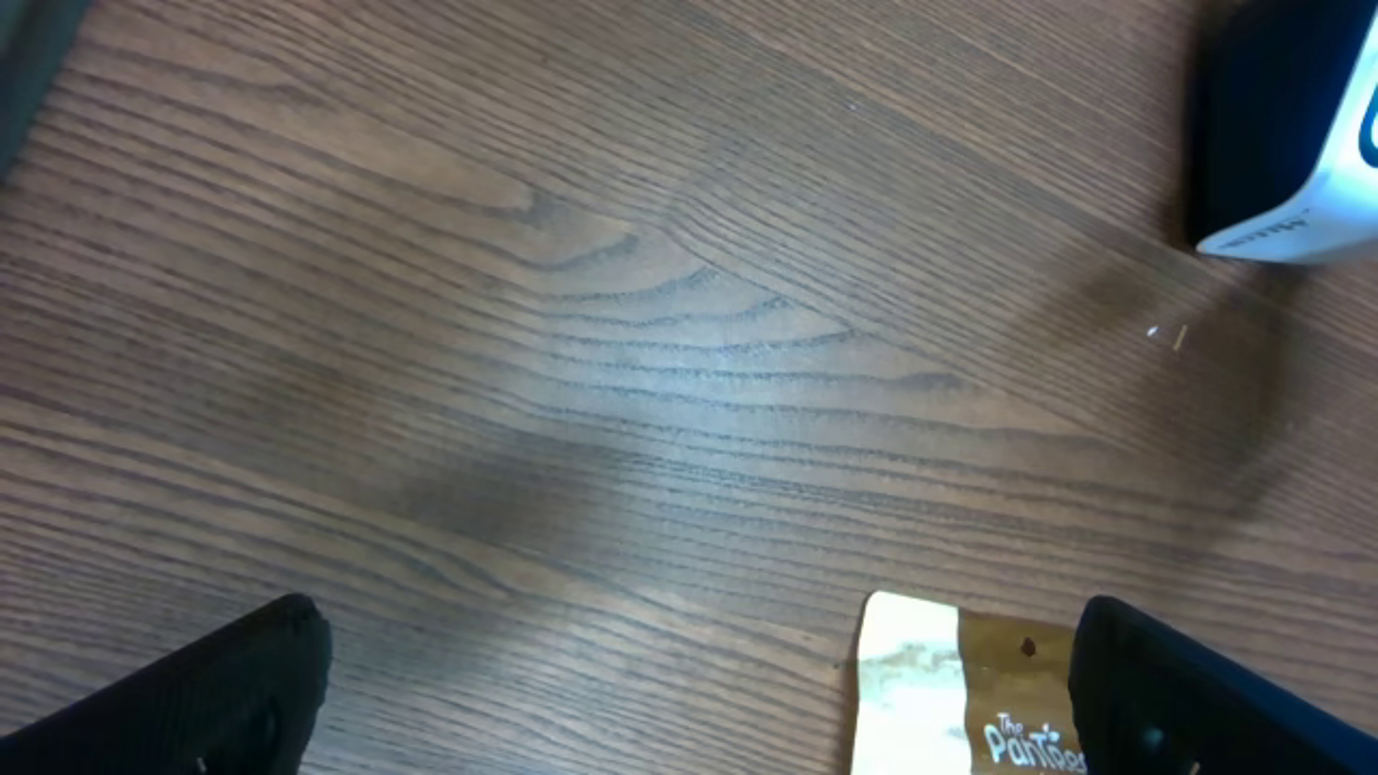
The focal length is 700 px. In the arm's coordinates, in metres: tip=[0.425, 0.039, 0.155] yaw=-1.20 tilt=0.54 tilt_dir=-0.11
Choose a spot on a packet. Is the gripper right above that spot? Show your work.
Packet: pixel (963, 711)
Going straight down, the gripper lands at: (568, 488)
Gap right in the picture ~ 0.151 m
Gap up in the picture ~ -0.089 m
Picture right, in the arm's axes = (cos(yaw), sin(yaw)) = (cos(-1.20), sin(-1.20)) = (0.362, -0.932)
Picture up, in the arm's axes = (-sin(yaw), cos(yaw)) = (0.932, 0.362)
Move = gap right * picture right + gap up * picture up = 0.151 * (0.362, -0.932) + (-0.089) * (0.932, 0.362) = (-0.028, -0.173) m
Goal = tip + move = (0.425, 0.039) + (-0.028, -0.173) = (0.397, -0.134) m
Distance to move = sqrt((-0.028)**2 + (-0.173)**2) = 0.175 m
Lined up (within 0.02 m)? 0.175 >= 0.02, so no
